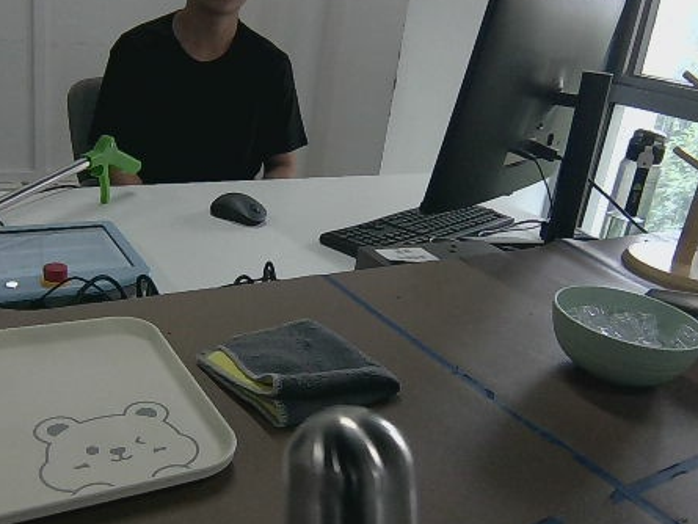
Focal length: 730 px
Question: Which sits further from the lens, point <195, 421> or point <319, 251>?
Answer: Point <319, 251>.

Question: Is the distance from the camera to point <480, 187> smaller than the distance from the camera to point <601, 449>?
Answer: No.

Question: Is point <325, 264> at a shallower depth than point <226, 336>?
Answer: No.

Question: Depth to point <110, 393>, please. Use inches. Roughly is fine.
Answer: 21 inches.

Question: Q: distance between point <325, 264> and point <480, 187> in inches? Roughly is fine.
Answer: 10 inches.

